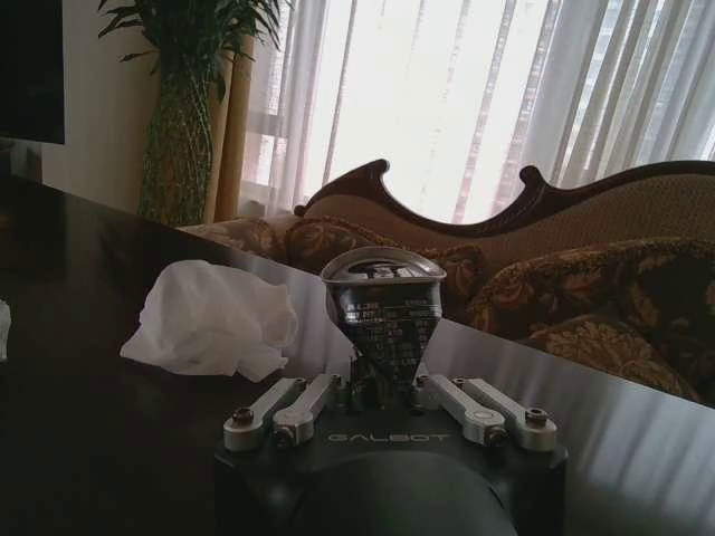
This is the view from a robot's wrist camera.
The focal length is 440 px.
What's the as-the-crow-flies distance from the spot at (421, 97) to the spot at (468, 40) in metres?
0.3 metres.
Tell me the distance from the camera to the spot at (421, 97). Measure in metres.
2.2 metres.
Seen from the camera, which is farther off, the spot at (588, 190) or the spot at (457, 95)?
The spot at (457, 95).
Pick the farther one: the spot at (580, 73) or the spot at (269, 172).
The spot at (269, 172).
